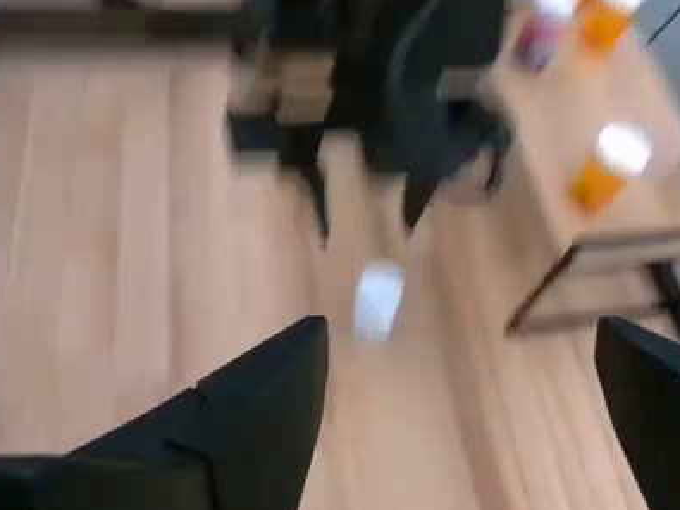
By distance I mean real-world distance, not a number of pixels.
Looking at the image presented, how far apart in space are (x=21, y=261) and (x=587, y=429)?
0.565m

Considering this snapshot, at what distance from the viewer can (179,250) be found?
1.916 feet

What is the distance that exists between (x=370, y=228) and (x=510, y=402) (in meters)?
0.232

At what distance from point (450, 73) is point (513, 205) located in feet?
1.390

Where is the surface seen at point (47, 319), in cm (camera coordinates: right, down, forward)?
(-25.9, 5.7, 54.1)

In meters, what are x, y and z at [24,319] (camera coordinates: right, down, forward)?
(-0.277, 0.057, 0.540)

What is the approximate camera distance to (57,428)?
19.62 inches

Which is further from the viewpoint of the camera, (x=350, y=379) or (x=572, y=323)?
(x=572, y=323)

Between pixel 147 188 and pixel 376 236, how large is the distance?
24.4 centimetres

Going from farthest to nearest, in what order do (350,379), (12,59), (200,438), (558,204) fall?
1. (12,59)
2. (350,379)
3. (558,204)
4. (200,438)

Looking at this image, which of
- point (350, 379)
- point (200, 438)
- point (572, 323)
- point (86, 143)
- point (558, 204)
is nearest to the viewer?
point (200, 438)

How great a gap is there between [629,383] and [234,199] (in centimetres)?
55.8

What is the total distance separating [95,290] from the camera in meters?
0.558

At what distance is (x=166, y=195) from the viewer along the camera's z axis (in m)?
0.612

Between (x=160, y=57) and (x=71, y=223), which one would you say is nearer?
(x=71, y=223)

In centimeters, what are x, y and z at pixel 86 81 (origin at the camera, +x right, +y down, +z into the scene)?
(-28.5, -19.8, 67.5)

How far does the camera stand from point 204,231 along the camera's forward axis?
0.595m

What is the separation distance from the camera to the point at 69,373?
520 mm

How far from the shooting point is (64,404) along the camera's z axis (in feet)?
1.665

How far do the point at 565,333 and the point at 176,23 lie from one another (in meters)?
0.585

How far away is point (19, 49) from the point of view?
68.9cm

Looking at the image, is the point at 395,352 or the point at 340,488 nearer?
the point at 340,488

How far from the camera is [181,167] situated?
630 millimetres
